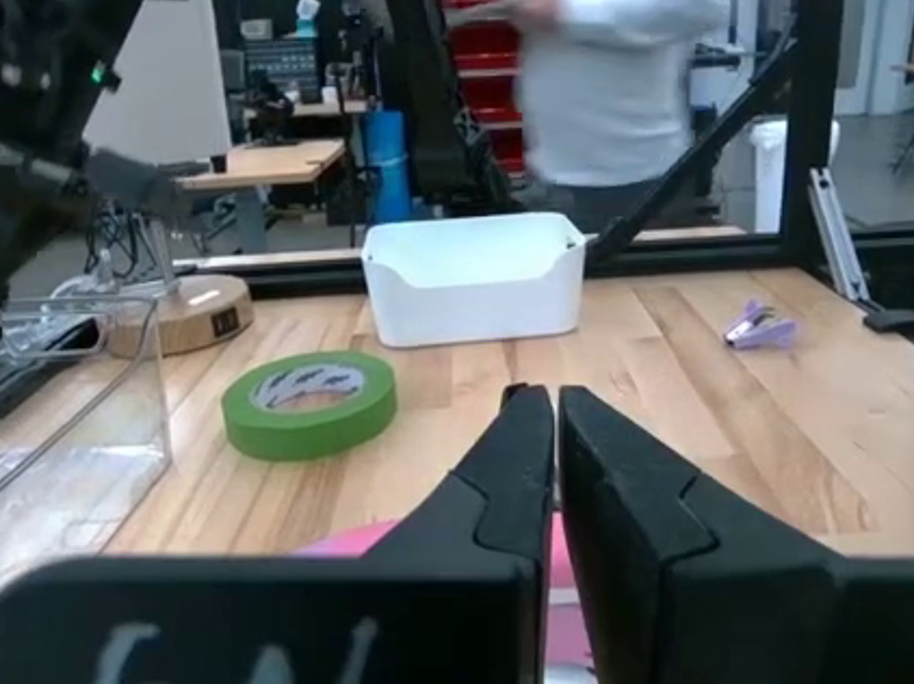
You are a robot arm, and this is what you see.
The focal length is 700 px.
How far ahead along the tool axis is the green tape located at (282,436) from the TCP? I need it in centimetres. 29.6cm.
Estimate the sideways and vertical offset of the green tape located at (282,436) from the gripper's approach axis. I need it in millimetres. Left 146mm, then down 179mm.
